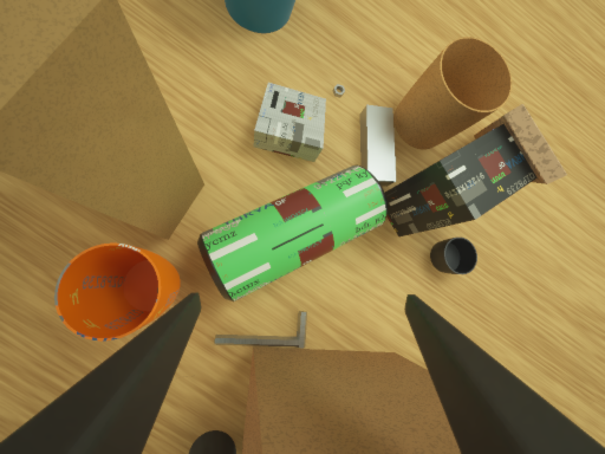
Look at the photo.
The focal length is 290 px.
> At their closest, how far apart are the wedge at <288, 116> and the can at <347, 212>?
approximately 2.2 cm
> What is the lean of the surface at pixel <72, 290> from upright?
approximately 1 degree
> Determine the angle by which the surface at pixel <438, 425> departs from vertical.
approximately 0 degrees
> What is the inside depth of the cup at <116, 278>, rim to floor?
approximately 6.7 cm
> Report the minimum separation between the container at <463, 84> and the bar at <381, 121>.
approximately 0.8 cm
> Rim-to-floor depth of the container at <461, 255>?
approximately 1.8 cm
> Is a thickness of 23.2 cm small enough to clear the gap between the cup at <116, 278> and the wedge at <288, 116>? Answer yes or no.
no
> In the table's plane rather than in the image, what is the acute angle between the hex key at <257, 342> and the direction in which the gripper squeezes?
approximately 3 degrees
